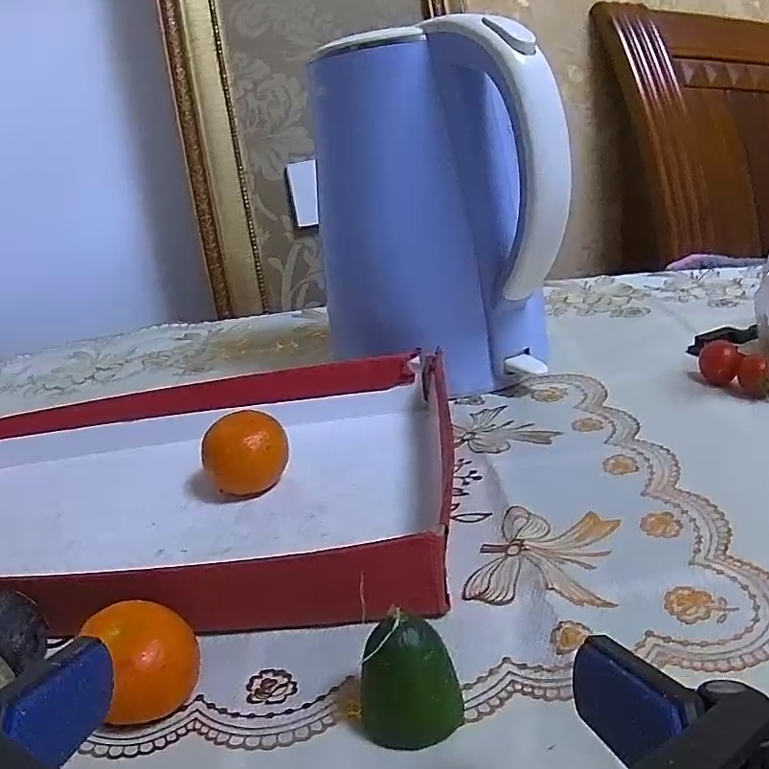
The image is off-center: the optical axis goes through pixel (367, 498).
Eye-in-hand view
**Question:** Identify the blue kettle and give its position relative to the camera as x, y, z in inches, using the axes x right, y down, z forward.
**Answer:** (2.2, -8.0, 14.9)

